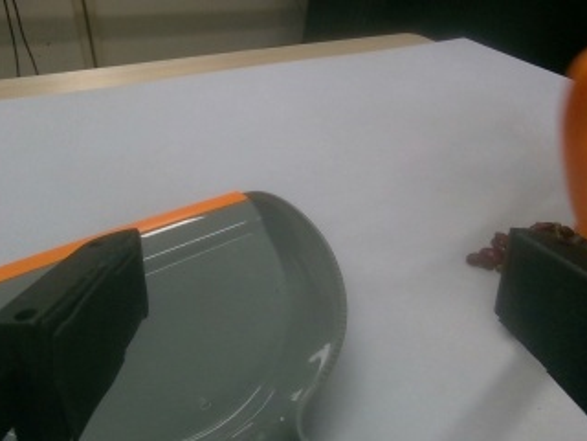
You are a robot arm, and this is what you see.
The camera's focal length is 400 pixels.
Query: Compared with the dustpan seen at x=241, y=311, is the spot at x=37, y=26 closer to the camera? Yes or no?
Result: No.
Query: Compute the norm of the vector from the spot at x=551, y=116 to the dustpan seen at x=241, y=311. (Unit: millimetres) Roughly is fine. Tell me briefly.
Result: 434 millimeters
Query: Depth check: is the spot at x=211, y=418 in front of the spot at x=270, y=24 from the camera's point of view? Yes or no?
Result: Yes.
Query: Report the depth value at the spot at x=347, y=248. (Unit: millimetres) Roughly is fine. Tell me briefly.
Result: About 244 millimeters.
